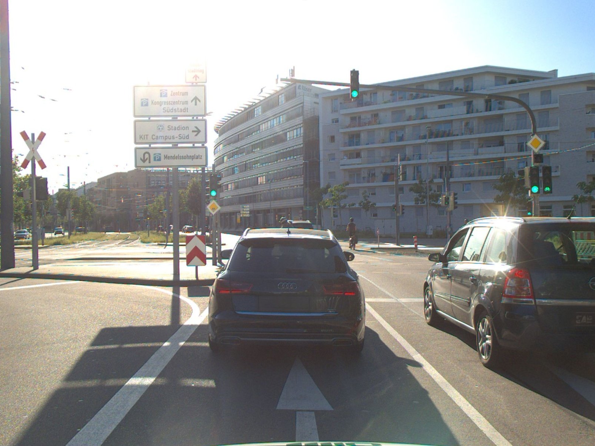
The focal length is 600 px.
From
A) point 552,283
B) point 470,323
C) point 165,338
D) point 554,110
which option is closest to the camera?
point 552,283

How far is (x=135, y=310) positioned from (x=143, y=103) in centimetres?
752

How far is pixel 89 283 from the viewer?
53.9 feet

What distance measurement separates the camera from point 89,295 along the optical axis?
1318 cm

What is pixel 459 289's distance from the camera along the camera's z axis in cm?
787

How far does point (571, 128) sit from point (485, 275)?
76.2 metres

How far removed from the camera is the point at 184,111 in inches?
647

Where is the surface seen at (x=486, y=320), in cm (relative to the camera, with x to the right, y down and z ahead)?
(214, 105, 680)

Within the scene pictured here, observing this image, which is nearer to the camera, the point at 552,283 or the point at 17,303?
the point at 552,283

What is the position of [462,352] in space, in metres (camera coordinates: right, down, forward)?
(2.00, 1.50, 7.28)

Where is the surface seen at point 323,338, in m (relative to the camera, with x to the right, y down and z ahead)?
(0.27, 1.13, 6.19)

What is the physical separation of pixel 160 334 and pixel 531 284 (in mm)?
4976

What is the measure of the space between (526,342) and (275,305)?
8.29 feet

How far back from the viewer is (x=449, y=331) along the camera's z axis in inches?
342

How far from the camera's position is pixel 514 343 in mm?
6067

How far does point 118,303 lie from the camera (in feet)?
38.3

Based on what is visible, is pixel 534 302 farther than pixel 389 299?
No

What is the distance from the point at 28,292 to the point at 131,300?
12.1 ft

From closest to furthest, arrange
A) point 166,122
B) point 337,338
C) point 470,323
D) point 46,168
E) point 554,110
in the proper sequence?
point 337,338 < point 470,323 < point 166,122 < point 46,168 < point 554,110

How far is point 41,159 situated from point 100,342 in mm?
14360

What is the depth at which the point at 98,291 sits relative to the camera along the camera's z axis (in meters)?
13.9

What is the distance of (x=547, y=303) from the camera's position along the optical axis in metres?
5.75

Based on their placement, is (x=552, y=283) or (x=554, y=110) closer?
(x=552, y=283)
